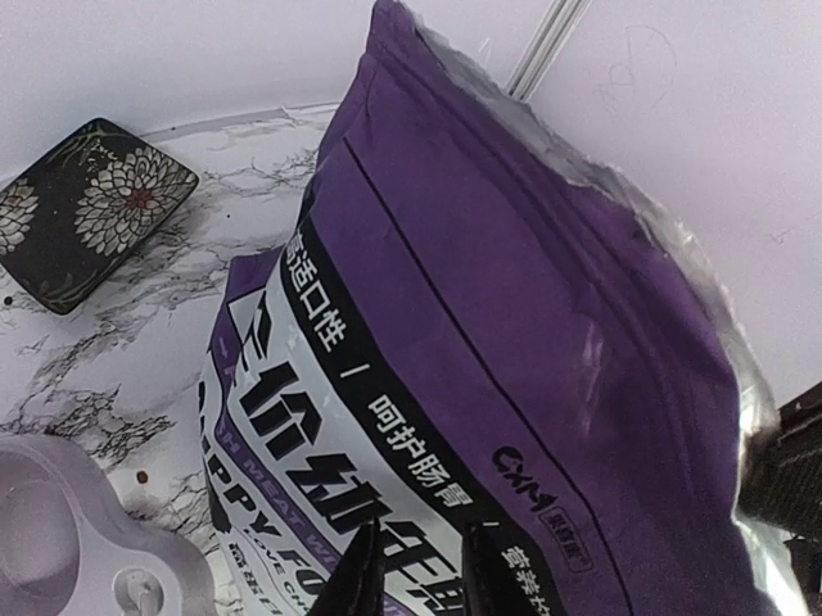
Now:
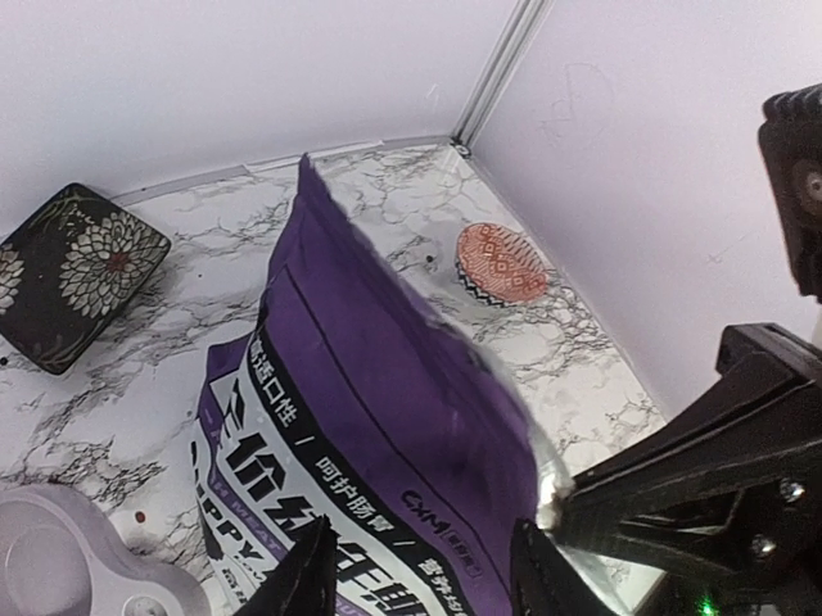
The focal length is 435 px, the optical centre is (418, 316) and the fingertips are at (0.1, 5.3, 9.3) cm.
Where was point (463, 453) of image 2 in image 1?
[596, 388]
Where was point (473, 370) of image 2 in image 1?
[637, 247]
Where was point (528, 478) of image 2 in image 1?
[715, 415]
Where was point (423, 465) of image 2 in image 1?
[532, 407]
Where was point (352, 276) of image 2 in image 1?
[440, 139]
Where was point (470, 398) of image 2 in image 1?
[623, 297]
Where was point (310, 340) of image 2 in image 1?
[373, 227]
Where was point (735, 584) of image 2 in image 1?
out of view
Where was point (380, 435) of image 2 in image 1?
[473, 361]
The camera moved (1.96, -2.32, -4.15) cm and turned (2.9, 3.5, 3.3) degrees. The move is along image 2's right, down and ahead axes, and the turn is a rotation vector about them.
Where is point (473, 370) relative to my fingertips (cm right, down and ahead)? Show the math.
Match in image 1: (637, 247)
Lens distortion: too large to triangulate
Estimated depth: about 11.0 cm
Right of the camera = (x - centre x) * depth / focal length = (473 - 418) * 11.0 / 435 = 1.4 cm
Down from the camera = (y - centre y) * depth / focal length = (370 - 316) * 11.0 / 435 = 1.4 cm
From the fingertips = (right, down, depth) - fingertips = (1.4, 1.4, 11.0) - (0.1, 5.3, 9.3) = (1.3, -3.9, 1.7) cm
Would closing now pinch that exact spot? no
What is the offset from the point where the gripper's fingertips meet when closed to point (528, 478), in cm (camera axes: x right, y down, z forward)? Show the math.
Match in image 1: (715, 415)
Lens distortion: too large to triangulate
Estimated depth: about 10.2 cm
Right of the camera: about 2.8 cm
Down from the camera: about 4.1 cm
From the fingertips = (right, down, depth) - fingertips = (2.8, 4.1, 10.2) - (0.1, 5.3, 9.3) = (2.7, -1.2, 0.9) cm
Would closing now pinch that exact spot? maybe
